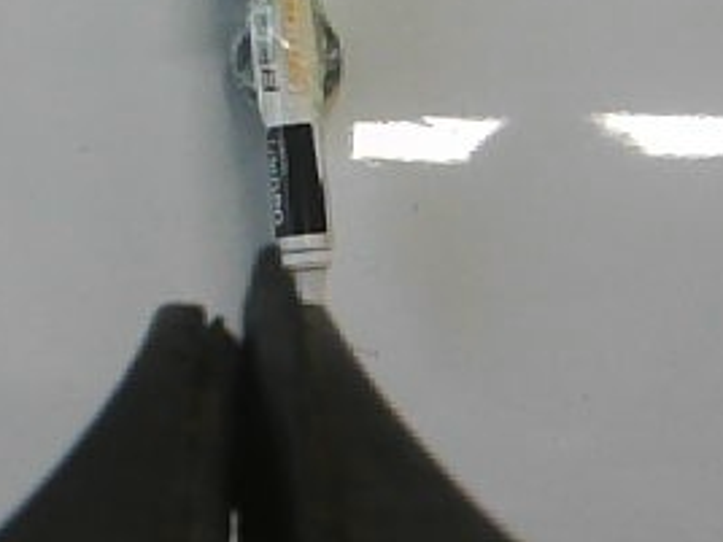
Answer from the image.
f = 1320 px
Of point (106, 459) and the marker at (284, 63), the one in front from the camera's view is point (106, 459).
